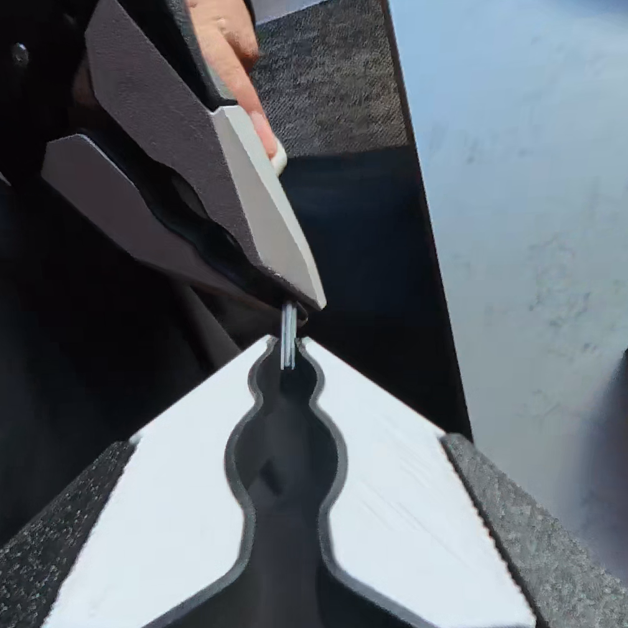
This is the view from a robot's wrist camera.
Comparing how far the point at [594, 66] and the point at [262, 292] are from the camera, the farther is the point at [594, 66].
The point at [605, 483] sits 168 millimetres from the camera.
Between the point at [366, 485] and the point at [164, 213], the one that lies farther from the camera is the point at [164, 213].
